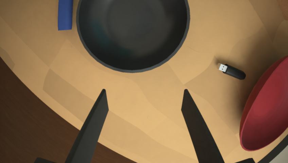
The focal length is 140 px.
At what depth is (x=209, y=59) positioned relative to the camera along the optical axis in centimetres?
16.1

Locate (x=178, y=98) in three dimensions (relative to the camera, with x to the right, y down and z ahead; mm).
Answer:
(47, 23, 183)

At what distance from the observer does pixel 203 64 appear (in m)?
0.16

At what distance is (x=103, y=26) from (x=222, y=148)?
1.016 ft

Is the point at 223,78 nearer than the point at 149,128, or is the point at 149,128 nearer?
the point at 223,78

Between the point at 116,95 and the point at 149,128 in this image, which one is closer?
the point at 116,95

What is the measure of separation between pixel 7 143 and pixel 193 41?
1.738ft

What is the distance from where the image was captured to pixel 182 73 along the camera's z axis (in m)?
0.17

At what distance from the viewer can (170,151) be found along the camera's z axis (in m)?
0.23

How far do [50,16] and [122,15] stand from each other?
0.10 metres

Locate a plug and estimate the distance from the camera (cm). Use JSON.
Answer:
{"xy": [231, 71], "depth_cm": 15.4}

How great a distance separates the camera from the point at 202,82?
173 mm

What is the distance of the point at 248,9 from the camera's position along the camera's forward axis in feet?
0.42

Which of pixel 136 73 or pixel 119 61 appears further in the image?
pixel 136 73

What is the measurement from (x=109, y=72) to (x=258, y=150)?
0.44 meters

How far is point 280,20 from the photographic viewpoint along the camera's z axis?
0.419 ft

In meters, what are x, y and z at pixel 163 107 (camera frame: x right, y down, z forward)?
(0.028, 0.037, 0.189)

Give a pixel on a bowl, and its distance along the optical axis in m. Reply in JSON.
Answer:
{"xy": [133, 32], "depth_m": 0.145}

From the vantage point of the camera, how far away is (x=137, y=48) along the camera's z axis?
14.9 centimetres
